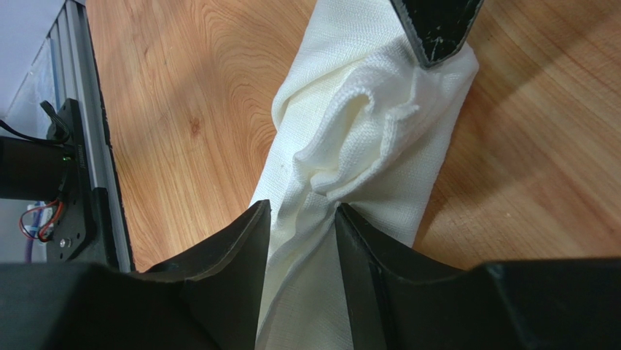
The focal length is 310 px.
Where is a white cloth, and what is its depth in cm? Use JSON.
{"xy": [365, 109], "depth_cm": 11.7}
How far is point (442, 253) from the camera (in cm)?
13.1
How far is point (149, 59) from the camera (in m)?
0.305
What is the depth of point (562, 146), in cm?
11.4
